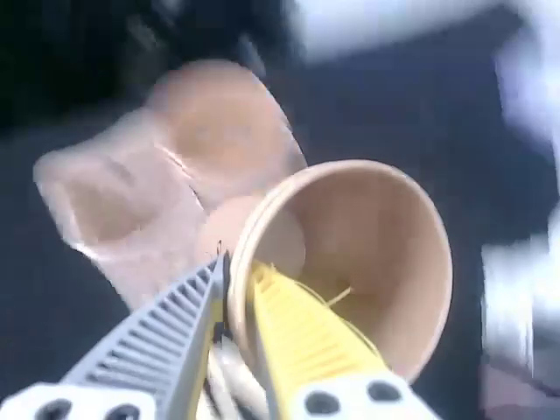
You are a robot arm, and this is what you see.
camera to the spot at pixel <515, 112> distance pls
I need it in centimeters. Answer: approx. 49.3 centimeters
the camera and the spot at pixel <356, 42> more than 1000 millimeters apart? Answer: no
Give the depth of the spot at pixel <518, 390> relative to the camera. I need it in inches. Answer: approx. 13.4 inches
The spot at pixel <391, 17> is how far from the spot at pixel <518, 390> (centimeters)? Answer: approx. 50.2 centimeters
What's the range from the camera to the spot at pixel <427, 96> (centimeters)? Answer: approx. 50.2 centimeters
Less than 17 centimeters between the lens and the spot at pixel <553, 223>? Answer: no
